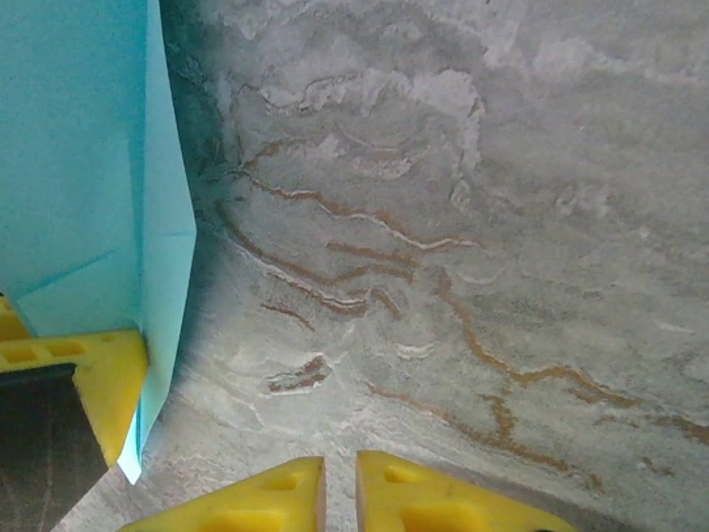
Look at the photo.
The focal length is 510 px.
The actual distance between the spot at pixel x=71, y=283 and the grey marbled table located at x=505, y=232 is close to 12.2 cm.
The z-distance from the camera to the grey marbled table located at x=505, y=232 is 8.7 cm.
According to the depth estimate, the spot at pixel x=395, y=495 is 7.3 cm from the camera.
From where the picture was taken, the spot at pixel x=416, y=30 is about 9.1 cm away.
